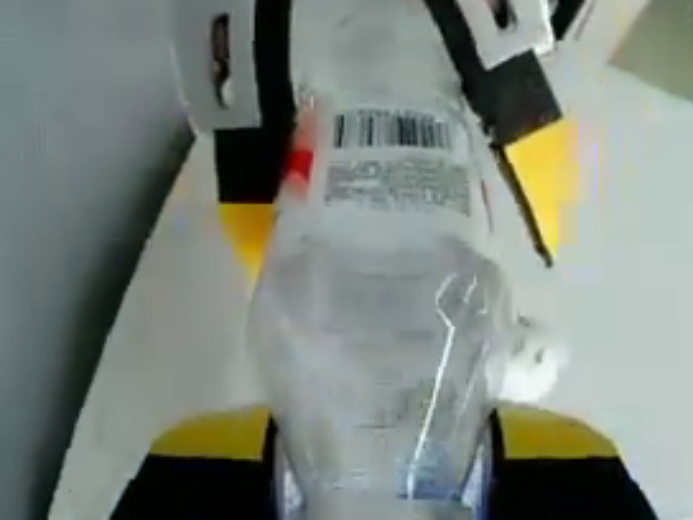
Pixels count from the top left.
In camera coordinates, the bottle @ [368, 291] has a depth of 9.4 centimeters.
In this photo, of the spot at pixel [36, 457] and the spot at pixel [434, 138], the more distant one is the spot at pixel [36, 457].
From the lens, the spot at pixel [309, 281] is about 9.8 centimeters away.
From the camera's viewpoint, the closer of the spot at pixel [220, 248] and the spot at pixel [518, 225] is the spot at pixel [220, 248].
